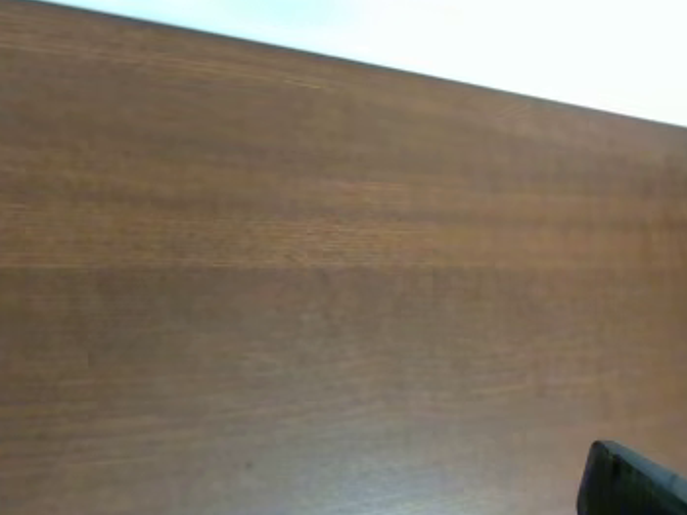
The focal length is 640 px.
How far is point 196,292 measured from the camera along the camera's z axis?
367 millimetres

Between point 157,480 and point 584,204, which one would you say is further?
point 584,204

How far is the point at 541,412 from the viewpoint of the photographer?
51.6 cm

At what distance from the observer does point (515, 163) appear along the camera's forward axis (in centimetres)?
54.1

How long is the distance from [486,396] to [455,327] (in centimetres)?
5.7

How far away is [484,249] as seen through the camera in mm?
506

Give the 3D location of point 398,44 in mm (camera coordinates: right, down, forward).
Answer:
(36, -146, 440)

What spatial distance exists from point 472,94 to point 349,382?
0.845ft

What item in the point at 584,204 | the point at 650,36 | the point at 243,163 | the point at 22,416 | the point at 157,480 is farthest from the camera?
the point at 584,204

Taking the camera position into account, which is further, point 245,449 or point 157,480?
point 245,449

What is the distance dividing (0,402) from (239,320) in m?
0.138

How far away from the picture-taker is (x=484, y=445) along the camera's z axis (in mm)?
477

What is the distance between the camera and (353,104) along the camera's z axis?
454mm

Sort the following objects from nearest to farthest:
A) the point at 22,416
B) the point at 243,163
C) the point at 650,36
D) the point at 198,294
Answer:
the point at 22,416 → the point at 198,294 → the point at 243,163 → the point at 650,36

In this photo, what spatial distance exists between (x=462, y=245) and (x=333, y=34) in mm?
185

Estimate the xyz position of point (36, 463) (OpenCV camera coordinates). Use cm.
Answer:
(-15.4, 10.3, 30.4)

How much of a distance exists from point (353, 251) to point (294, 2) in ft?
0.533

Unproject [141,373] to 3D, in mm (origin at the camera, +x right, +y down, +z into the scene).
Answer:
(-111, 64, 341)

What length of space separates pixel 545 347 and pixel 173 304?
31.3 cm

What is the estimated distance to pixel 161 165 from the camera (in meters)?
0.365

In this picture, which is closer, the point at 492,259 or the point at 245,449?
the point at 245,449

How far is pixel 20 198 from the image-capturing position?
318 mm

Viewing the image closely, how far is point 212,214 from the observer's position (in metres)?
0.380
